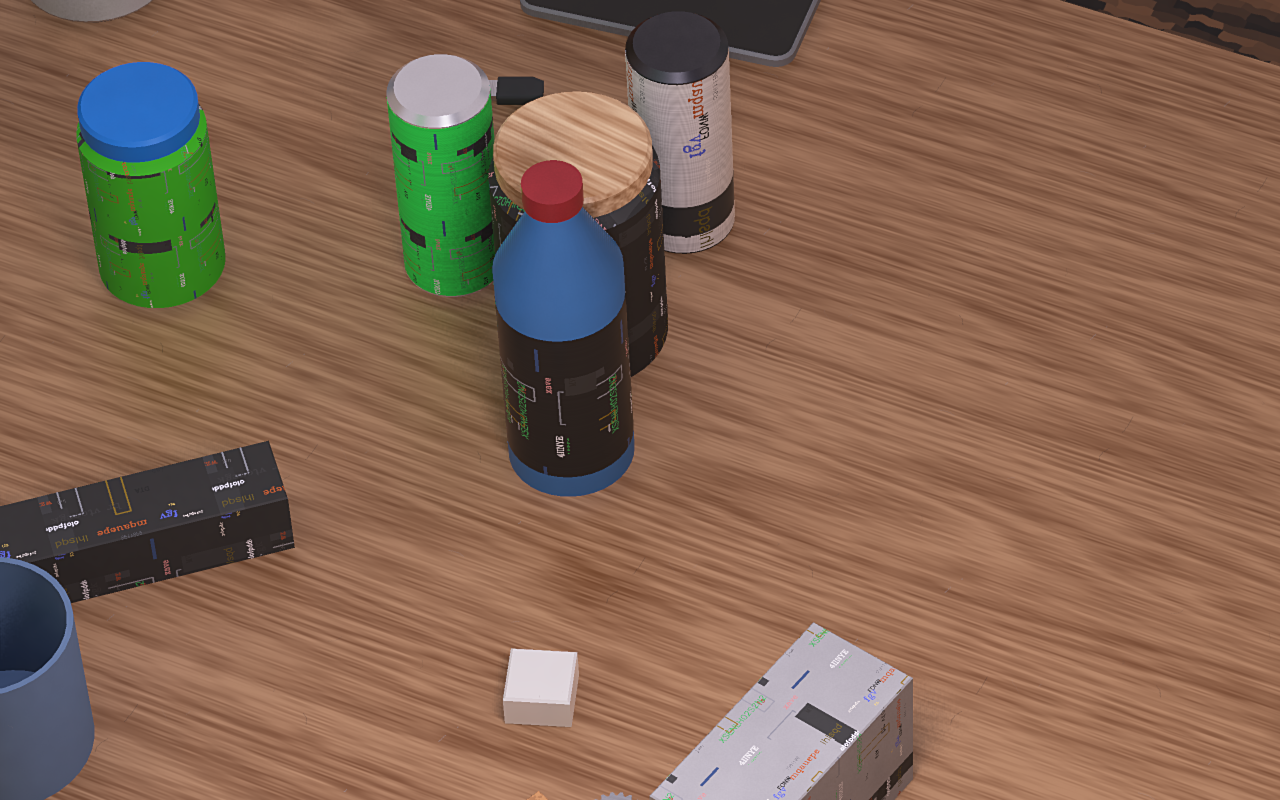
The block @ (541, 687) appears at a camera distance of 2.53 m.
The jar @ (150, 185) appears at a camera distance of 2.66 m.
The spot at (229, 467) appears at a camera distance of 2.61 m.
